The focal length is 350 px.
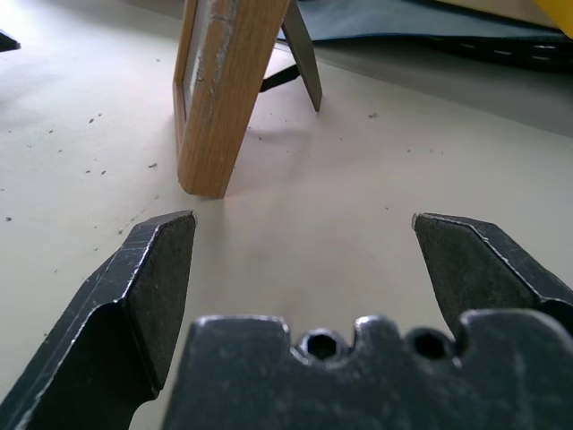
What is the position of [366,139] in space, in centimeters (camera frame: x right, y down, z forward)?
(5.0, -4.5, 20.9)

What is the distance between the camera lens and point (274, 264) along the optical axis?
0.490 feet

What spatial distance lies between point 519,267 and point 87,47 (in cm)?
33.6

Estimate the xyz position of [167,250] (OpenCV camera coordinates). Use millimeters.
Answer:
(-25, 8, 79)

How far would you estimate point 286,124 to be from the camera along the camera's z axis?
0.216 m

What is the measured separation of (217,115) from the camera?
0.146m

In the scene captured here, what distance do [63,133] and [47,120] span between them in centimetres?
2.0

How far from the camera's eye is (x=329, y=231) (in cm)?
16.0

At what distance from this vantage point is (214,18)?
0.123 metres

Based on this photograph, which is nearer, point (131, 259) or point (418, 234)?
point (131, 259)

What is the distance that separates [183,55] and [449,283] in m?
0.203

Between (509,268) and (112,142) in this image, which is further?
(112,142)

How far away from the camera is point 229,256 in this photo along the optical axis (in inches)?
6.04

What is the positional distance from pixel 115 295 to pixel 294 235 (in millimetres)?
106

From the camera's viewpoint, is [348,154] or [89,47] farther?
[89,47]

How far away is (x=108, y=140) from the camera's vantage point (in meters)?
0.207

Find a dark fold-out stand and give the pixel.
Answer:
(301, 54)

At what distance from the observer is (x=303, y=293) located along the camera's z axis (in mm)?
139
